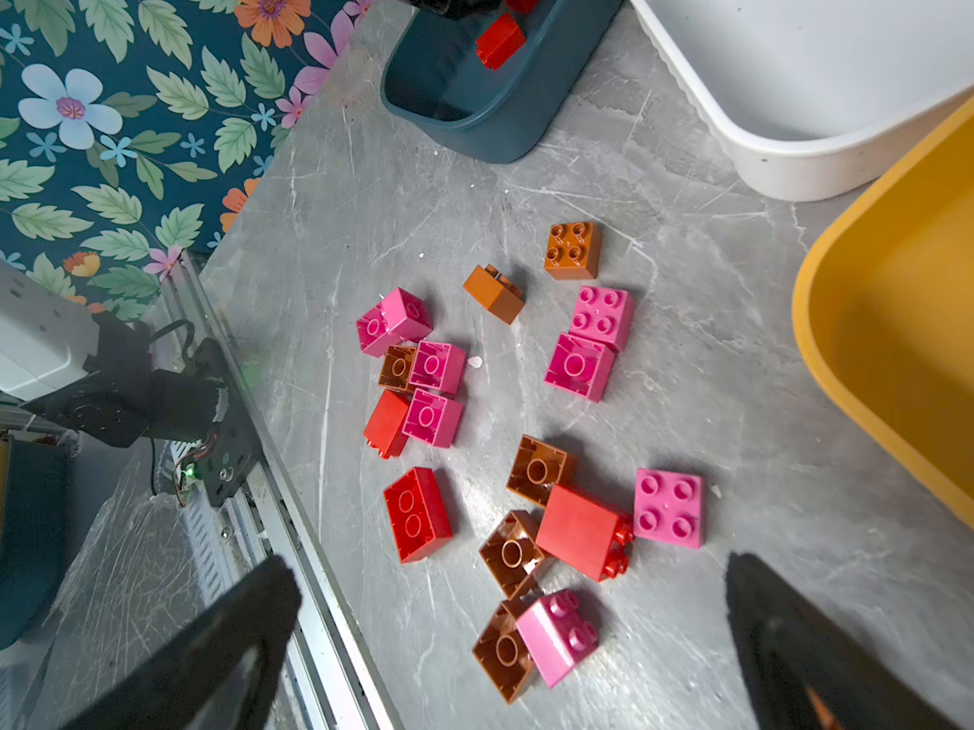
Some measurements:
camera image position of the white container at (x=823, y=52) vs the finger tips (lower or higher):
higher
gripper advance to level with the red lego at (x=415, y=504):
153 millimeters
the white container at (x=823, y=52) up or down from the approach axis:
up
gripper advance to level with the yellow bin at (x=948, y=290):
127 millimeters
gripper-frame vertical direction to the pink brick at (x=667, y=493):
down
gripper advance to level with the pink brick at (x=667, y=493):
102 millimeters
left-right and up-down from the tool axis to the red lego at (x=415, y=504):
59 millimeters left and 142 millimeters down
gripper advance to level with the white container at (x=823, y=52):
245 millimeters
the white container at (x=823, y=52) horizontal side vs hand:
right
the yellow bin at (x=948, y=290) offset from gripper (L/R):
203 millimeters right
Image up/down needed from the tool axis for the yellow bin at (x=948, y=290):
up
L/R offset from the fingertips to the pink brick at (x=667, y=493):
82 millimeters right
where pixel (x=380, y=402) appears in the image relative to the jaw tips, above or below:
above
